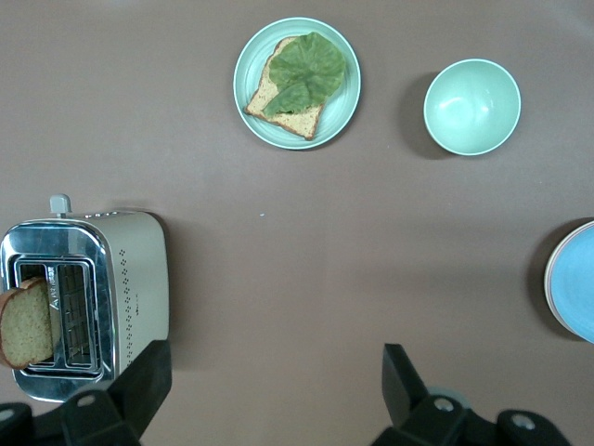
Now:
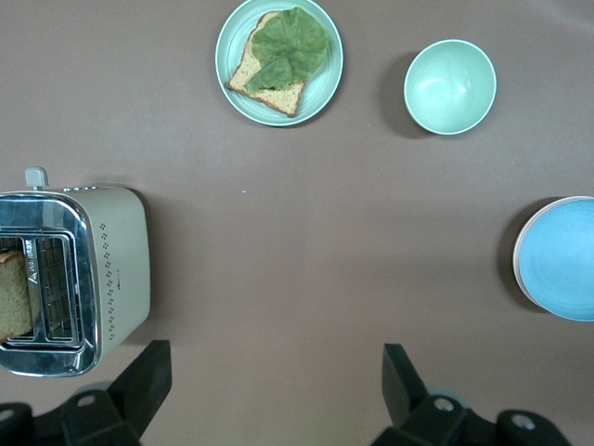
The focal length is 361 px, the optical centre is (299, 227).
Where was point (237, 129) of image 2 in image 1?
[255, 153]
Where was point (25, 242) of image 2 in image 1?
[48, 268]
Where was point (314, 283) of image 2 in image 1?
[333, 308]
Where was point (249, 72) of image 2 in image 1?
[266, 96]
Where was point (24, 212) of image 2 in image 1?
[47, 239]
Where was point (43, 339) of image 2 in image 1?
[62, 365]
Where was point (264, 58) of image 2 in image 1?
[281, 82]
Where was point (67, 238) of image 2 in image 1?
[87, 265]
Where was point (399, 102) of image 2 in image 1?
[419, 123]
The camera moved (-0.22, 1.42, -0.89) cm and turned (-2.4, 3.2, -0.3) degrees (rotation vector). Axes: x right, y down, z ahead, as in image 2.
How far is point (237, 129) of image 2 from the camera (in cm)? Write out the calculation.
Same point in image 1: (255, 153)
Lens distortion: small
Corrected for the turn = (255, 153) rotated by (2.4, -3.2, 0.3) degrees = (234, 136)
Disparity in y = 136 - 129 = 7 px, too small to triangulate
Estimated depth ~ 59.6 cm
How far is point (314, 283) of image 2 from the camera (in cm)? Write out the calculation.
Same point in image 1: (333, 308)
Lens distortion: small
Corrected for the turn = (333, 308) rotated by (2.4, -3.2, 0.3) degrees = (312, 292)
Disparity in y = 292 - 283 = 9 px, too small to triangulate
Estimated depth ~ 63.2 cm
